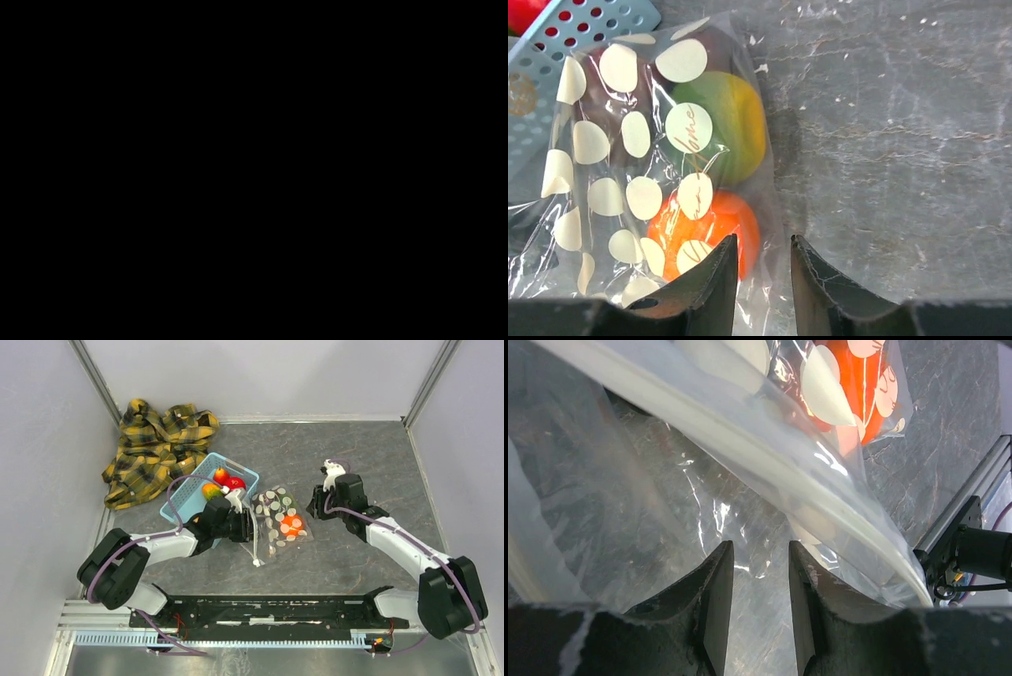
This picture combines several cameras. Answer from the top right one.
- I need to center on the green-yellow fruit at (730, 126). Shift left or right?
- left
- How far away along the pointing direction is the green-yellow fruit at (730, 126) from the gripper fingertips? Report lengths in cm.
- 7.0 centimeters
